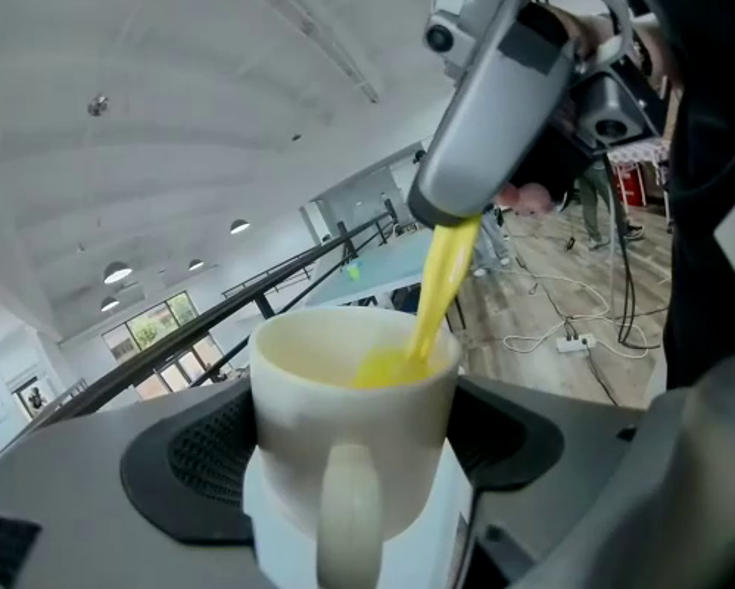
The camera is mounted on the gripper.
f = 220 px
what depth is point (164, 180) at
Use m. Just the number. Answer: 2.9
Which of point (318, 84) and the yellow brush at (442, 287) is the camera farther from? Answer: point (318, 84)
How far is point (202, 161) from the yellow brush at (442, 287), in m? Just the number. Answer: 5.2
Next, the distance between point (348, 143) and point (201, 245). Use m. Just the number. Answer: 5.4
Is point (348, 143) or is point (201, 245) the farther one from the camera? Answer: point (201, 245)
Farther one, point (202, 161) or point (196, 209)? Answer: point (196, 209)
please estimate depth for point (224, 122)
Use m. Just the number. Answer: 2.6
